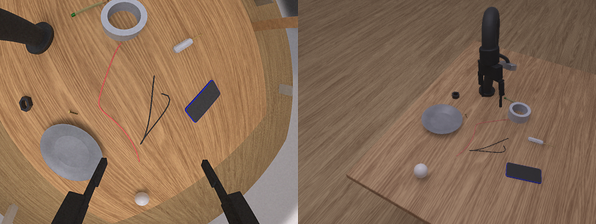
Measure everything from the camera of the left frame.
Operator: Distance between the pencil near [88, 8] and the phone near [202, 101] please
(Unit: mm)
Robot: 429 mm.
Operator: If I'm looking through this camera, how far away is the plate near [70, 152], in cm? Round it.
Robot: 32 cm.
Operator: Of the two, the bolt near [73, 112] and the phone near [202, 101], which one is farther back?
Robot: The phone.
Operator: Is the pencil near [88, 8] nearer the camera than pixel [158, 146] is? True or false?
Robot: True.
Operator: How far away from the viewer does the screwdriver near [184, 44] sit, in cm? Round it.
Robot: 31 cm.
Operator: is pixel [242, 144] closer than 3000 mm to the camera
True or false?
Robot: True.
